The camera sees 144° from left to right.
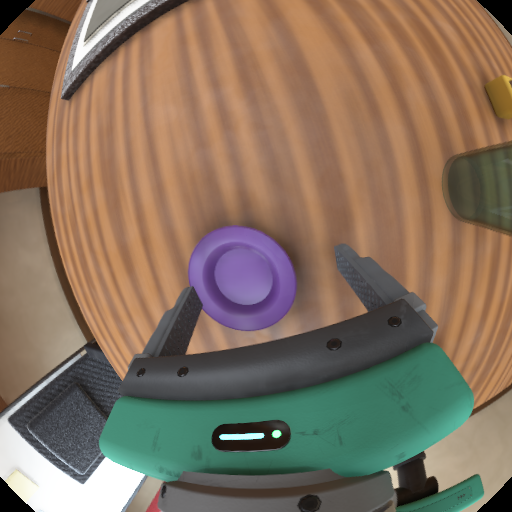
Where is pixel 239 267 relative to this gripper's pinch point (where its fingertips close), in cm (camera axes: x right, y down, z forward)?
(-2.1, -0.6, 3.2)

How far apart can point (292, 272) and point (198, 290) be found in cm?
9.1

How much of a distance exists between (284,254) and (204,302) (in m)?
0.09

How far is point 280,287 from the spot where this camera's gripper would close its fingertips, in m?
0.02

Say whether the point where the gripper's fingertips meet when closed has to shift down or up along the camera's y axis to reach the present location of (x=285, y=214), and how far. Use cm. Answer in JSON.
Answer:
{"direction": "up", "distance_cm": 5.1}

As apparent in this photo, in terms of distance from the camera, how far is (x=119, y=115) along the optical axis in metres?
0.17

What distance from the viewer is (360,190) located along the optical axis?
0.480 feet

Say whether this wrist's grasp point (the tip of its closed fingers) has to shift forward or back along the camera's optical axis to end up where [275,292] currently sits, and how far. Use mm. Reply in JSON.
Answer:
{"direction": "forward", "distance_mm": 23}

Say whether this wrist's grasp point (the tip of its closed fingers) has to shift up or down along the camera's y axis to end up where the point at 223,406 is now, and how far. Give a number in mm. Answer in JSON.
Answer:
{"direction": "down", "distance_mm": 23}

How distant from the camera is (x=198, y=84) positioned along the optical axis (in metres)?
0.15

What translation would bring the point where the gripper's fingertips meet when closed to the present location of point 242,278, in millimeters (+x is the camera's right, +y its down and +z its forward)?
(-19, 4, 35)

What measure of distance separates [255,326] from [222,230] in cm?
9.3

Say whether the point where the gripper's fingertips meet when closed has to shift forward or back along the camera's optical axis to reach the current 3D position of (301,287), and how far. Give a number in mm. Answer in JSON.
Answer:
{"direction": "forward", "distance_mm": 29}

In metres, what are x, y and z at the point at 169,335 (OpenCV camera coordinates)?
(-0.050, 0.046, 0.104)

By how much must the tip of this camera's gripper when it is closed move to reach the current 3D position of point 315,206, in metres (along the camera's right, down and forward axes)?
(0.042, -0.057, 0.008)

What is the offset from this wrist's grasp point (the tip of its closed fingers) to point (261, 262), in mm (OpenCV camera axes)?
(-2, -11, 26)

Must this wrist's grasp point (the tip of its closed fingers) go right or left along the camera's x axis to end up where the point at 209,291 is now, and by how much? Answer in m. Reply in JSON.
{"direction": "left", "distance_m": 0.051}

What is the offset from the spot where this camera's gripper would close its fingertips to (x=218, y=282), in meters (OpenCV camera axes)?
(-0.043, 0.009, 0.042)

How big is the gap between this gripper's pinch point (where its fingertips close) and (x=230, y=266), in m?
0.05

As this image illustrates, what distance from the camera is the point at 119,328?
27.4cm
